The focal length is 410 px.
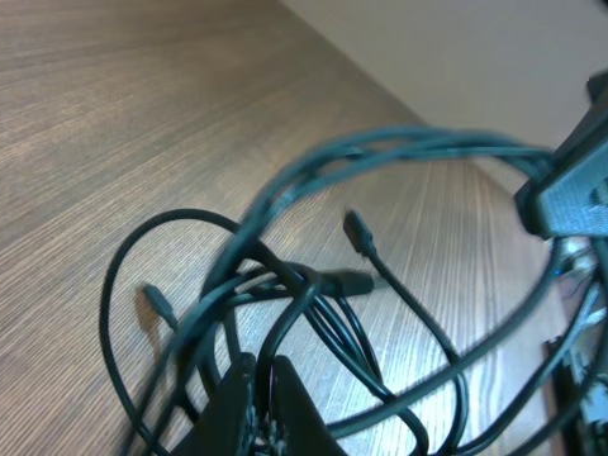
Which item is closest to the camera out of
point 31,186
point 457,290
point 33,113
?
point 31,186

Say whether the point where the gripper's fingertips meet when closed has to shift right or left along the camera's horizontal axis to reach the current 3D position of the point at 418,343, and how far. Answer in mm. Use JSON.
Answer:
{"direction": "right", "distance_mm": 120}

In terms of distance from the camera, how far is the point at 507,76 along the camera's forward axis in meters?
0.775

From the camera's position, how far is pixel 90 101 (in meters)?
0.350

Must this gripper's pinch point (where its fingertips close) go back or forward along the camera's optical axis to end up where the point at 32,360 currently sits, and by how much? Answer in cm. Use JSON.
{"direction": "forward", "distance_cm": 11.5}

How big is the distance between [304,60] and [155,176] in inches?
17.31

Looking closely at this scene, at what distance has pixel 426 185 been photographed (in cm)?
65.2

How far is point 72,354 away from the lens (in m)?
0.223

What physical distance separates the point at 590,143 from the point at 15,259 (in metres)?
0.288

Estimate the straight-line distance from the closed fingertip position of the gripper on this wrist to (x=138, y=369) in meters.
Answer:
0.179

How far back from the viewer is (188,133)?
40.2cm

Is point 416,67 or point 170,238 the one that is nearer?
point 170,238

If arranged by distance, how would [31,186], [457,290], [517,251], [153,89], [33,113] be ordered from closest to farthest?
[31,186] < [33,113] < [153,89] < [457,290] < [517,251]

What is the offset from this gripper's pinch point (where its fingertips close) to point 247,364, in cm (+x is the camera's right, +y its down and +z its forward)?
(-0.2, -0.6, -1.0)

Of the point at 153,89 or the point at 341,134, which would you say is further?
the point at 341,134

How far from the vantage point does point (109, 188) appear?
0.306m

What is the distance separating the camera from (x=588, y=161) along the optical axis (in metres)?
0.136

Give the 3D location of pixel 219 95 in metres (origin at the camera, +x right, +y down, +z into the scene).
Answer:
(-0.100, -0.156, 0.476)

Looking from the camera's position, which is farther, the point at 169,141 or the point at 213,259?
the point at 169,141

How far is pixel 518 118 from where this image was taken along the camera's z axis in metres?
0.806

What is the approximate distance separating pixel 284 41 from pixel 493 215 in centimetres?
46.5

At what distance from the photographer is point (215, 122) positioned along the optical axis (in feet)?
1.441

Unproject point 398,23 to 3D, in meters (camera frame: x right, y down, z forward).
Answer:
(0.174, -0.381, 0.781)

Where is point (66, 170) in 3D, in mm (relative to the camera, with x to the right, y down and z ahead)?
(-179, -44, 293)

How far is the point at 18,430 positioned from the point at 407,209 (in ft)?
1.600

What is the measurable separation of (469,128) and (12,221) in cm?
80.9

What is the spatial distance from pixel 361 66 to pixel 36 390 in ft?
2.619
